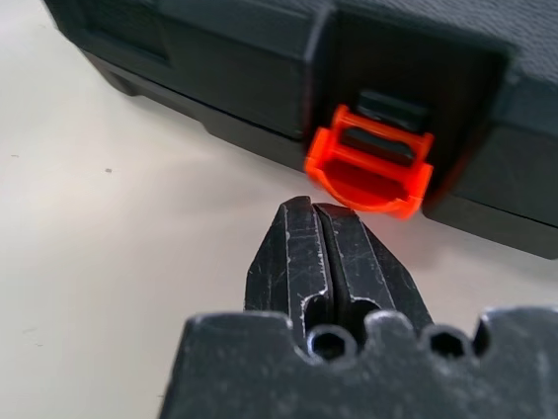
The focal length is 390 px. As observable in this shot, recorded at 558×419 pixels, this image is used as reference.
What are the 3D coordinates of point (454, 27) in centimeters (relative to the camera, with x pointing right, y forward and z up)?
(3.2, 7.0, 3.3)

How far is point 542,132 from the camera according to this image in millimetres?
69

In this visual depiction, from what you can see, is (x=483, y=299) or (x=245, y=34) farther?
(x=483, y=299)

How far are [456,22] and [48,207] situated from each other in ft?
0.425

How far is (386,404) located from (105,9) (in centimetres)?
10.4

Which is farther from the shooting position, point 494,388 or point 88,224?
point 88,224

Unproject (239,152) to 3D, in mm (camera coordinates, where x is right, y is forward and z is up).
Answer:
(-13, 134, 20)

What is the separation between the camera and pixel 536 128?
69mm

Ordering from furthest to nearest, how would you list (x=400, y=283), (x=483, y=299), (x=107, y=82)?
(x=107, y=82) > (x=483, y=299) > (x=400, y=283)

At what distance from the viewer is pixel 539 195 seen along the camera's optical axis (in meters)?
0.084

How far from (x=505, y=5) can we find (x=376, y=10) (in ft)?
0.078

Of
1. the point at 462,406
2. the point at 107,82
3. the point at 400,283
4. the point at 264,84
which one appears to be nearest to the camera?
the point at 462,406

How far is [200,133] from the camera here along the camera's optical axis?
13.8 centimetres

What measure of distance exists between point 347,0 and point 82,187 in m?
0.105

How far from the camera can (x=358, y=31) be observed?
7.5 cm

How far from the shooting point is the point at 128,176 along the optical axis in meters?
0.133

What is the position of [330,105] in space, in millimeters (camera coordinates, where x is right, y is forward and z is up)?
(13, 95, 26)

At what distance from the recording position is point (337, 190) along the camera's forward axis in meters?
0.100

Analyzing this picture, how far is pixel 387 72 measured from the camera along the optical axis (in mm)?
81

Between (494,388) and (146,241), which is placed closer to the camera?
(494,388)

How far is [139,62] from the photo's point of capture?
0.111 meters

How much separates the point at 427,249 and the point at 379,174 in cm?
3.2

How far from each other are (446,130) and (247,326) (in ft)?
0.214
